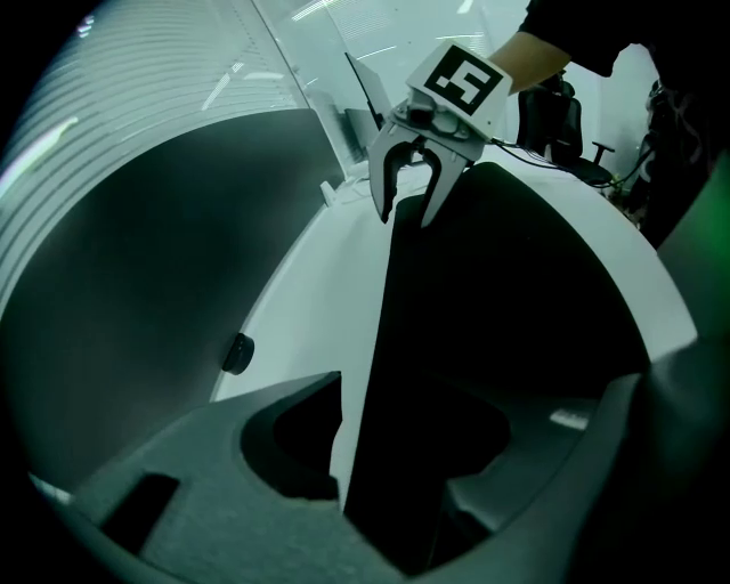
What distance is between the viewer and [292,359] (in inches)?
6.28

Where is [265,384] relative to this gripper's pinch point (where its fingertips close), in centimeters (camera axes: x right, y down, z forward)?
(-11.7, 4.7, 4.0)

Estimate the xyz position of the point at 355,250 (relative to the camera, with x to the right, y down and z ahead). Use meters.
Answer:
(-0.021, -0.054, 0.239)

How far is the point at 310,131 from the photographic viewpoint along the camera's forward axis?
1.099ft

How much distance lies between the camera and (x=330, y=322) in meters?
0.174

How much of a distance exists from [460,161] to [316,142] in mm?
403

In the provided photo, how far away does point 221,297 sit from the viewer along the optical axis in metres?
0.176

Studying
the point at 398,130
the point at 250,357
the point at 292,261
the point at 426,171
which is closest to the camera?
the point at 398,130

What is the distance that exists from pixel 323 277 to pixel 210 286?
0.142 m

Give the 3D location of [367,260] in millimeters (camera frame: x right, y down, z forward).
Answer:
(-3, -35, 215)

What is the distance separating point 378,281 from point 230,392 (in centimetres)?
22.2

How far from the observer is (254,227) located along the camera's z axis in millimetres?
222

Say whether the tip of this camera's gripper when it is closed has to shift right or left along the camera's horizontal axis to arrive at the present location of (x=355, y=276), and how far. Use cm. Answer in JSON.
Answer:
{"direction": "left", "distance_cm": 2.6}

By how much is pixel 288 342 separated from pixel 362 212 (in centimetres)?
25.8

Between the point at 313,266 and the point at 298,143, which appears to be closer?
the point at 313,266

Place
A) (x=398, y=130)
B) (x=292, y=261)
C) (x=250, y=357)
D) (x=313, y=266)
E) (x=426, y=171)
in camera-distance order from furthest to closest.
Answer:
(x=426, y=171), (x=292, y=261), (x=313, y=266), (x=250, y=357), (x=398, y=130)

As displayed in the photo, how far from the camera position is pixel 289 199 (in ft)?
0.938

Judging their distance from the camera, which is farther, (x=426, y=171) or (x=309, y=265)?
(x=426, y=171)

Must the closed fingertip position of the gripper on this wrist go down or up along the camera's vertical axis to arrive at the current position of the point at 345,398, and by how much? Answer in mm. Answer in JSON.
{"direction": "down", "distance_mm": 32}

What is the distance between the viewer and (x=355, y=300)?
0.591ft

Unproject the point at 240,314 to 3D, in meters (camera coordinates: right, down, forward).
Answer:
(-0.175, 0.034, 0.198)

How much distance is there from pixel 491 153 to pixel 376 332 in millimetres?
550

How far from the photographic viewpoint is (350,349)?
0.479 ft

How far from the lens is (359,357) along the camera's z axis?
138 mm

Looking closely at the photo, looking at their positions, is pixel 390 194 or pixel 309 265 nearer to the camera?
pixel 390 194

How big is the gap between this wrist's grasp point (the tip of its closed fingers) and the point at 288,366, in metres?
0.105

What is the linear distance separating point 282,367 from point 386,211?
20.7 cm
